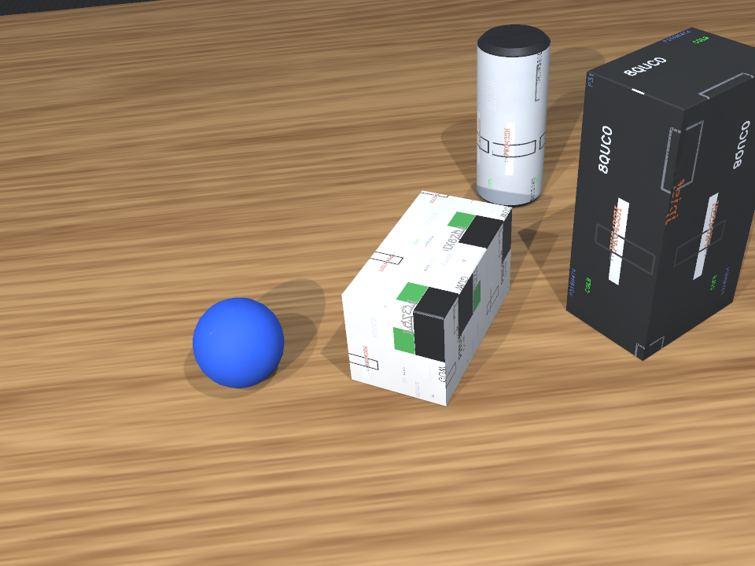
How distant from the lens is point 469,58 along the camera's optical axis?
925mm

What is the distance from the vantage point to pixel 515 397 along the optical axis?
0.52m

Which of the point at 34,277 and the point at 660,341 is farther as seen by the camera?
the point at 34,277

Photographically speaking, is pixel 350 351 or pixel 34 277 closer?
pixel 350 351

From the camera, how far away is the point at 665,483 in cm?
46.6

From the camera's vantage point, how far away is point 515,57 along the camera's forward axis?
1.995ft

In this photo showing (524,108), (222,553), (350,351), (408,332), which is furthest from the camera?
(524,108)

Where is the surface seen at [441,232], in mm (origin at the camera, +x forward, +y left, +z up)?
(545, -41, 32)

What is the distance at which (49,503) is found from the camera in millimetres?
483

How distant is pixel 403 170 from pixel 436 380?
0.928ft

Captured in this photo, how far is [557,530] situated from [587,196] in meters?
0.20

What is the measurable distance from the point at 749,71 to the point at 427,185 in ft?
1.01

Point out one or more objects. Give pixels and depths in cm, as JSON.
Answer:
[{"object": "can", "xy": [511, 113], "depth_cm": 63.5}]

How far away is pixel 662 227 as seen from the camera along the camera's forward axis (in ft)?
1.57

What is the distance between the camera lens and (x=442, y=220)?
21.87 inches

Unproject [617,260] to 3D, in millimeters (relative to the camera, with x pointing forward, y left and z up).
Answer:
(521, -146, 14)

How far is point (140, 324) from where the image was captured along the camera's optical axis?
60.4 cm

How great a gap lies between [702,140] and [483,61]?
21.0 cm
